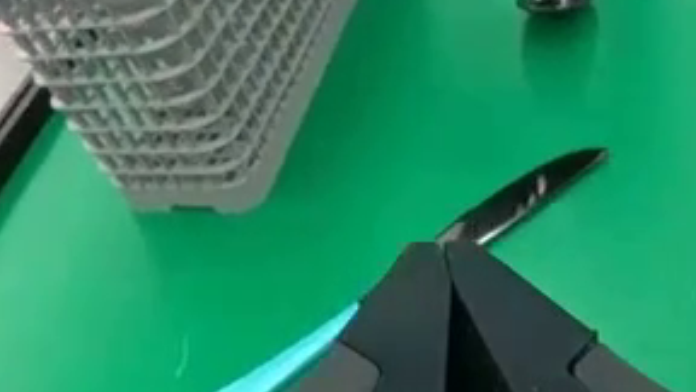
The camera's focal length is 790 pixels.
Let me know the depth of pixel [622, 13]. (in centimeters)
42 cm
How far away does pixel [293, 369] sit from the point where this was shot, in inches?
13 in
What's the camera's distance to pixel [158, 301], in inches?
15 in
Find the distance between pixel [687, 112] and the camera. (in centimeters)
35 cm
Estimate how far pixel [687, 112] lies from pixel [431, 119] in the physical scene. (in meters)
0.12 m
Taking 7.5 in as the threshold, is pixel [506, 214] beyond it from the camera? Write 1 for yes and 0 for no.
1
